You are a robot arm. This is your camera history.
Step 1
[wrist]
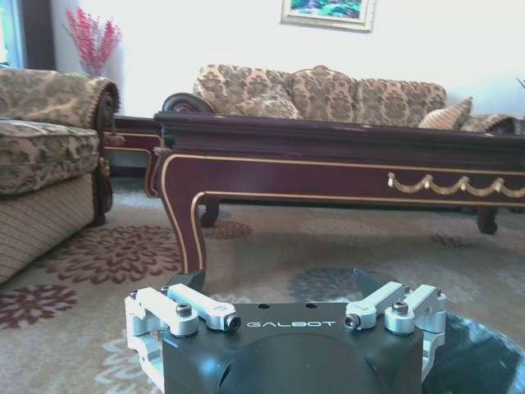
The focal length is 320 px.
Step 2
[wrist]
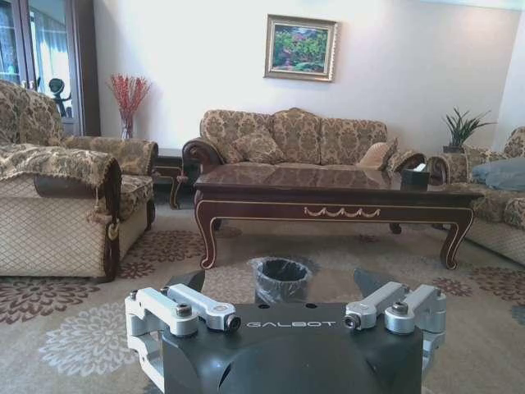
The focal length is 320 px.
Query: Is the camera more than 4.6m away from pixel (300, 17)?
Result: No.
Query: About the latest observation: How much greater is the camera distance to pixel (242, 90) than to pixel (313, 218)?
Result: Around 1.77m, I think.
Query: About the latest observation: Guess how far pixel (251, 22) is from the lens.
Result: Depth: 3.49m.
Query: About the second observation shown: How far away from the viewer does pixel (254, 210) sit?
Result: It's 1.83m away.
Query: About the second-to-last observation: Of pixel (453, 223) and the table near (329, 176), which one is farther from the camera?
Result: My answer is pixel (453, 223).
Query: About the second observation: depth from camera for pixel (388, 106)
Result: I'd estimate 3.86m.
